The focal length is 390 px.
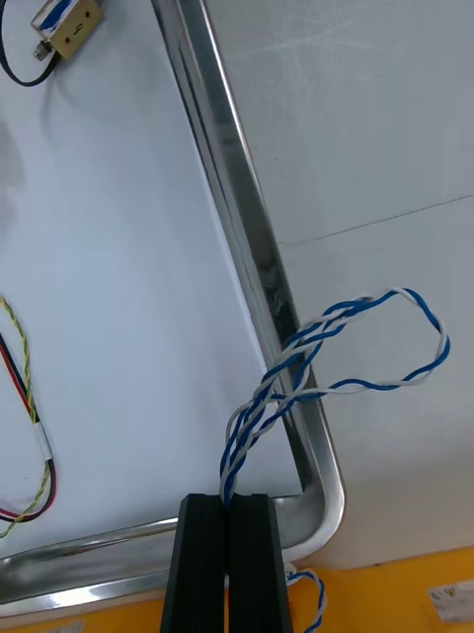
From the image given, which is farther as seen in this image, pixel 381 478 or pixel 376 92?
pixel 381 478

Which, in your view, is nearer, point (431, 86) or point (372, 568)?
point (431, 86)

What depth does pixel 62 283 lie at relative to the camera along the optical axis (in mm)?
216

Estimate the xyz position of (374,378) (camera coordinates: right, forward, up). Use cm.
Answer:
(8.2, 21.7, -3.5)

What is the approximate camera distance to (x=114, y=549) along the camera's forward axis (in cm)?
23.6

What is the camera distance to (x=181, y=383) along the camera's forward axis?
0.223 m

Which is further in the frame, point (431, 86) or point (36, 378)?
point (36, 378)

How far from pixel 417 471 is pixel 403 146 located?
7.08 inches

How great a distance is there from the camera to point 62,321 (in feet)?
0.725

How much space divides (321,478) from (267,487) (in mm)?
46

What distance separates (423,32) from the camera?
0.181m

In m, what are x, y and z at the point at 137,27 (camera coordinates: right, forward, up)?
(-0.044, 0.187, 0.140)

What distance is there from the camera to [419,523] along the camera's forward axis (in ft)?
0.767

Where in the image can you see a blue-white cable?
[296, 367]

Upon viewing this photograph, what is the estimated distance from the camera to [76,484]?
0.793ft

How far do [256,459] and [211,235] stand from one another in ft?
0.427

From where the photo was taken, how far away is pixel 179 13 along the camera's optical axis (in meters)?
0.160

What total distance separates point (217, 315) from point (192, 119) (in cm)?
10.0
